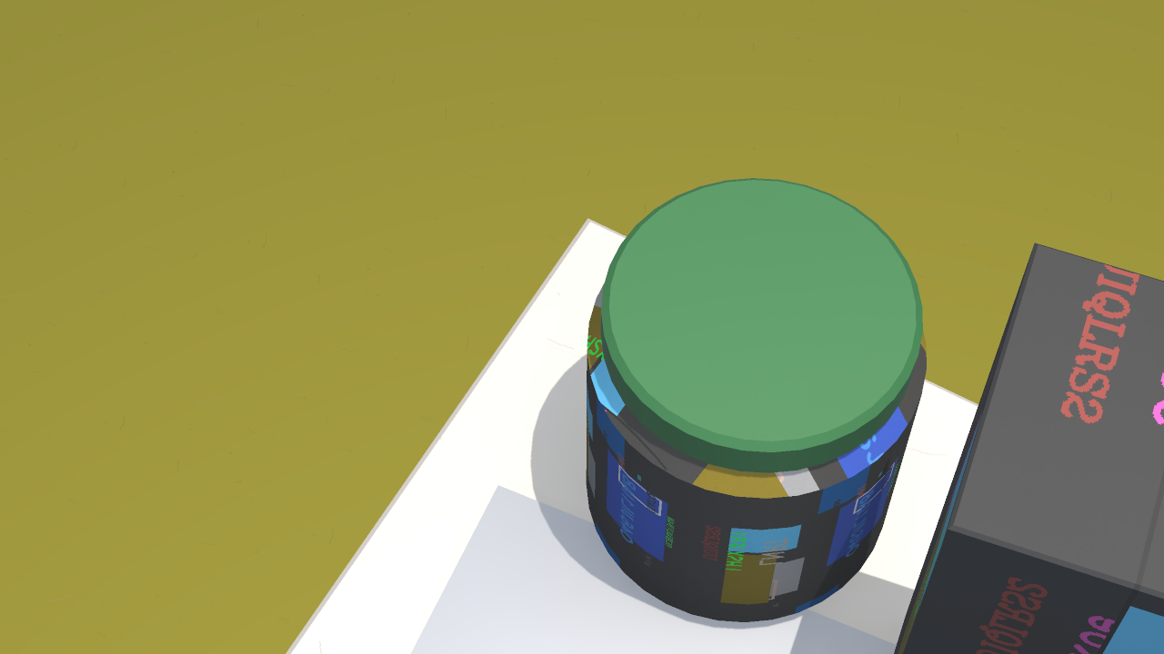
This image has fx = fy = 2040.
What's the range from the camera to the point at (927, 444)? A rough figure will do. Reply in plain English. Approximately 24 inches.
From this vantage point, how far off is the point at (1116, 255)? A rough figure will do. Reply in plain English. Somewhere near 59 inches.
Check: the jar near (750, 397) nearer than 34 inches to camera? Yes.
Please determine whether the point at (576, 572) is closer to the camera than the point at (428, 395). Yes.
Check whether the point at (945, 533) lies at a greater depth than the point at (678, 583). No.
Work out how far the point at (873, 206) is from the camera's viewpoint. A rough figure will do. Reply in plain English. 60 inches.
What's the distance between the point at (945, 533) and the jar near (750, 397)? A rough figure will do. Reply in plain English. ~5 inches
